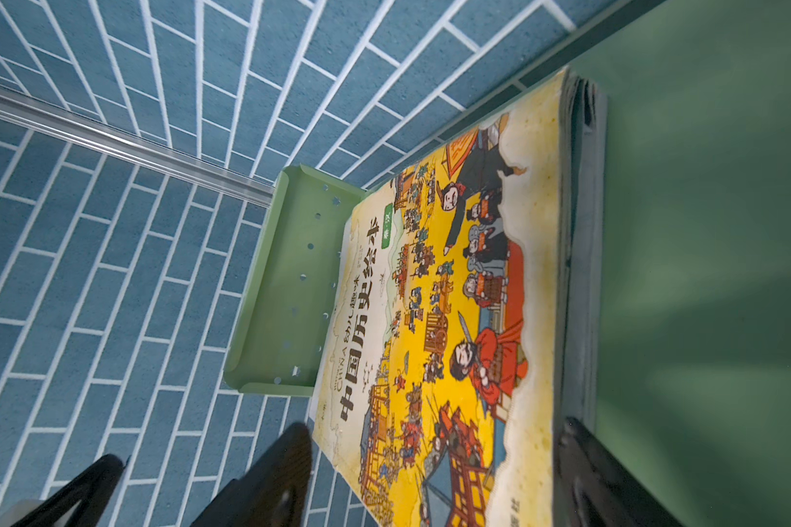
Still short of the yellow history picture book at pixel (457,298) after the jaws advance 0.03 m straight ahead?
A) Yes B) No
A) Yes
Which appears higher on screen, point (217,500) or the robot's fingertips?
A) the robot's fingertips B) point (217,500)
A) the robot's fingertips
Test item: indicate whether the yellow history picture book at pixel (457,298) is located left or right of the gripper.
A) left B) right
B) right
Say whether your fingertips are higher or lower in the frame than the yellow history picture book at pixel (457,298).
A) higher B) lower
B) lower
